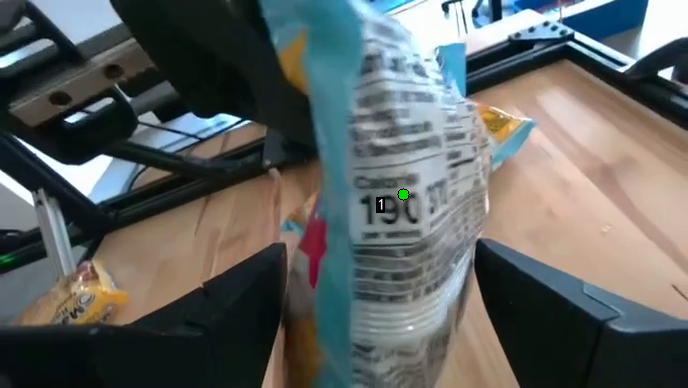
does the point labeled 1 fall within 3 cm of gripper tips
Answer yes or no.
no

